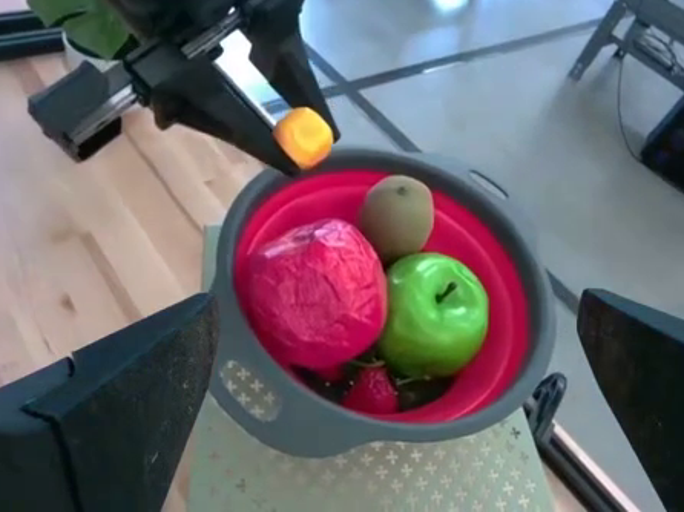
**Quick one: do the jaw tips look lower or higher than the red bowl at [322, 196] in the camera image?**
lower

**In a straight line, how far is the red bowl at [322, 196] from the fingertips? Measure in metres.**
roughly 0.243 m

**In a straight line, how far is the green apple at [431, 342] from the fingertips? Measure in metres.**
roughly 0.179 m

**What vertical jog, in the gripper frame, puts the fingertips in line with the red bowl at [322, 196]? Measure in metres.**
0.043 m down

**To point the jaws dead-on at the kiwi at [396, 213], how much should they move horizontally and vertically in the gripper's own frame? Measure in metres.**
0.008 m right and 0.042 m down

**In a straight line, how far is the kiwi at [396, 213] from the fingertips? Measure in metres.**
roughly 0.202 m

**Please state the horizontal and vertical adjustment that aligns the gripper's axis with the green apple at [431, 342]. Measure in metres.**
0.026 m right and 0.101 m down

